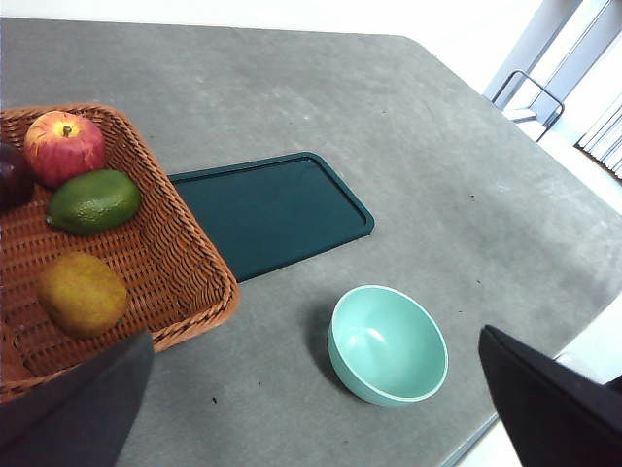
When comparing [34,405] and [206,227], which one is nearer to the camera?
[34,405]

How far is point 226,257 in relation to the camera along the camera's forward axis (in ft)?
1.577

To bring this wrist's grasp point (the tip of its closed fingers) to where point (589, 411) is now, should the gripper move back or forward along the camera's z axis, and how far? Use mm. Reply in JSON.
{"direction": "back", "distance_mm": 45}

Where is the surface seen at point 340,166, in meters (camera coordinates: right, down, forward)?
(0.034, -0.104, 0.679)

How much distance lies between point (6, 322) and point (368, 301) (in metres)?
0.325

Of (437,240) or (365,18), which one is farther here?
(365,18)

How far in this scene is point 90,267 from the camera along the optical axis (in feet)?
1.166

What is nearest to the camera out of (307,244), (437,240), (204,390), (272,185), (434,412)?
(204,390)

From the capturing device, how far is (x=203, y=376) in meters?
0.389

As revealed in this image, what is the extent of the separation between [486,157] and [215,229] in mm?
605

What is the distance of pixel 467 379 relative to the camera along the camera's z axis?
1.618ft

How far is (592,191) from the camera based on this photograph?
0.947 m

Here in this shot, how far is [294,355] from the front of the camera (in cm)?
43.6

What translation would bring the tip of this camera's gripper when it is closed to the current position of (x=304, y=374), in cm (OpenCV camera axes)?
(-1.4, 10.5, 30.3)

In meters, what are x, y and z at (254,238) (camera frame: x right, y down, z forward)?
(-0.075, 0.005, 0.512)

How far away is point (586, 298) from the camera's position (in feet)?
2.218

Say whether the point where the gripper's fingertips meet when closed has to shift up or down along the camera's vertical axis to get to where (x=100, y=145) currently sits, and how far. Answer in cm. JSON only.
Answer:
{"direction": "up", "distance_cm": 11.6}

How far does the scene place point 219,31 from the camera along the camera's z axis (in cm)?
83.3

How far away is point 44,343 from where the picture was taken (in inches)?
13.89

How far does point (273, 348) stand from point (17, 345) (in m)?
0.211

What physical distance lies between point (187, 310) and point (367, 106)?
1.902 feet

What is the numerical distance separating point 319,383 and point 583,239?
618 millimetres

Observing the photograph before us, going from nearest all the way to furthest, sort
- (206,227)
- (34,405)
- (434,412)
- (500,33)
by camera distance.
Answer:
(34,405) < (434,412) < (206,227) < (500,33)

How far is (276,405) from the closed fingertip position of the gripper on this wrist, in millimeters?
302

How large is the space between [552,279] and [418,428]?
0.376 metres

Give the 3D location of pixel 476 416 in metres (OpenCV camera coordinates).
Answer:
(0.166, 0.191, 0.465)

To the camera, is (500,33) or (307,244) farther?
(500,33)
